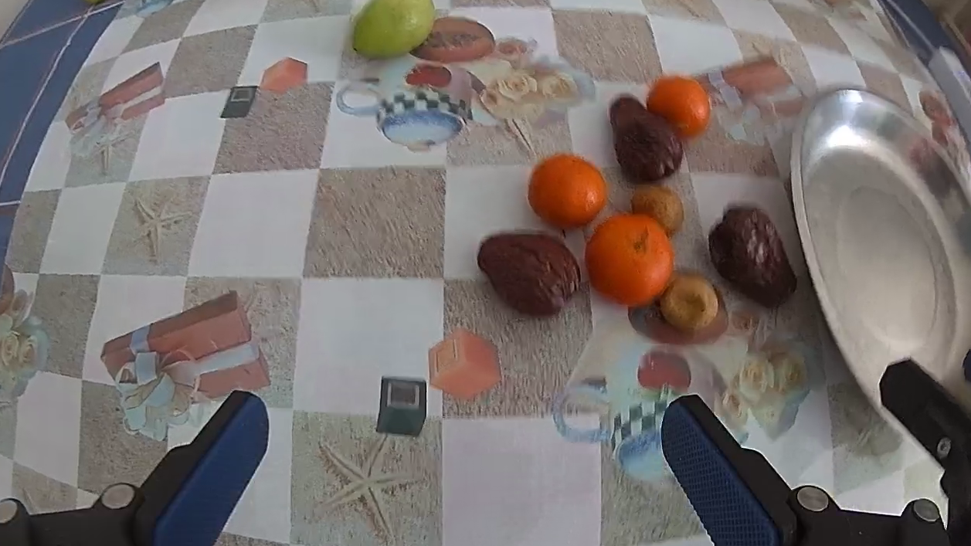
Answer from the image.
From the image, the width of the dark brown fruit located at (x=531, y=272) is estimated at 0.04 m.
The dark brown fruit located at (x=531, y=272) lies at a distance from the small brown fruit located at (x=660, y=202) of about 0.07 m.
From the viewpoint of this photo, the steel bowl is 0.22 m away.
The straight-line distance between the steel bowl located at (x=867, y=254) and the green fruit located at (x=398, y=17) is 0.32 m.
